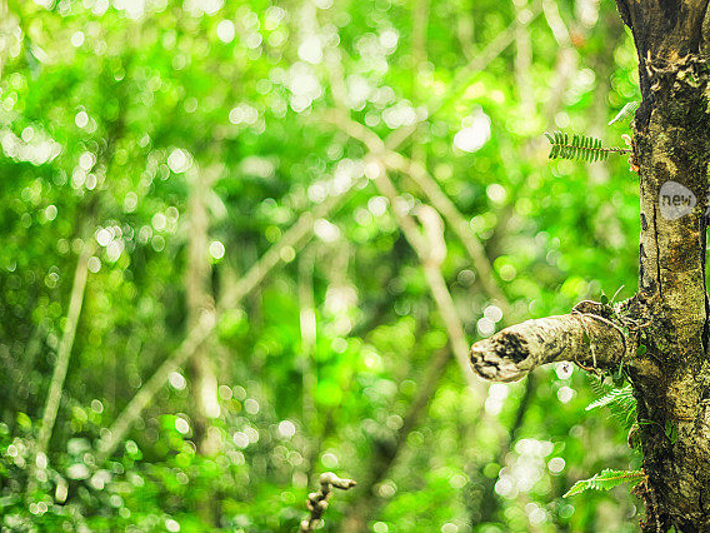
- I'm wondering how far the cut branch stub at column 551, row 344 is from the fern leaflet at column 606, row 481. Measure in m. Leave out the unit.
= 0.37
- For the log: distance between the point at column 650, row 29 and the point at column 650, row 387 in m? Leave out the unit.
= 0.55
- Using depth, how far is the point at column 678, row 299 from the point at column 668, row 385 in m? Leave out the unit.
= 0.14
- Give me the depth of the cut branch stub at column 551, row 344. Measure in m. Leave out the unit.
= 1.25
- Range to the fern leaflet at column 606, row 481 in m? Leave out the unit.
= 1.48
- The point at column 650, row 387: more than 3 m from the lens or not?
= nope
